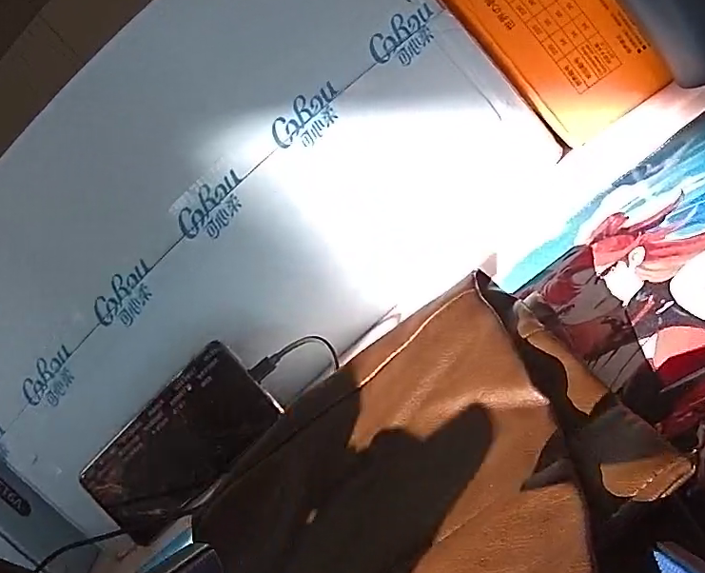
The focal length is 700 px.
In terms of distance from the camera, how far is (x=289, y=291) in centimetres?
48.4

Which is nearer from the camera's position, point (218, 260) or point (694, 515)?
point (694, 515)

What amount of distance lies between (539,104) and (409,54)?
0.098 m

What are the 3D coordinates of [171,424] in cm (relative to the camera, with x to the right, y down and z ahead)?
(-12.7, 9.3, 47.8)

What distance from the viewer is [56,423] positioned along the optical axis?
0.488 m

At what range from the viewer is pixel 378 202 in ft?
1.575

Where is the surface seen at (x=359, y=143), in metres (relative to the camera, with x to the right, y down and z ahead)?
(0.003, -0.097, 0.473)

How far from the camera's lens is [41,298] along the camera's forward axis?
47.3 centimetres

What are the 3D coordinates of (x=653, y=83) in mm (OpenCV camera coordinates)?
(210, -151, 463)

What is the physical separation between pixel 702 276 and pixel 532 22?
0.951 feet

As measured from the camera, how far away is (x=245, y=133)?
1.530 feet

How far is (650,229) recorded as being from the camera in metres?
0.298

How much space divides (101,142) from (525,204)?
0.948ft

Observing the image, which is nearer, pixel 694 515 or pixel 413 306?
pixel 694 515

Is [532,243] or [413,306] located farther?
[413,306]

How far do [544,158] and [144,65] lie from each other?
285mm

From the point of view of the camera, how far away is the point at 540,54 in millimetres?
469

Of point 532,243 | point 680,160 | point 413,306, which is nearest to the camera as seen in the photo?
point 680,160

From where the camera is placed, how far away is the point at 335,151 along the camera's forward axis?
47.3 centimetres

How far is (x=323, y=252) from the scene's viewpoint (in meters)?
0.482

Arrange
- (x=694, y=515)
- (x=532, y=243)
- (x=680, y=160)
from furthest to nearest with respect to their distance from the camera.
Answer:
(x=532, y=243), (x=680, y=160), (x=694, y=515)

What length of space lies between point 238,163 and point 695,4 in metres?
0.312

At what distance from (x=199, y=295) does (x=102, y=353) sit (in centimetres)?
8.3
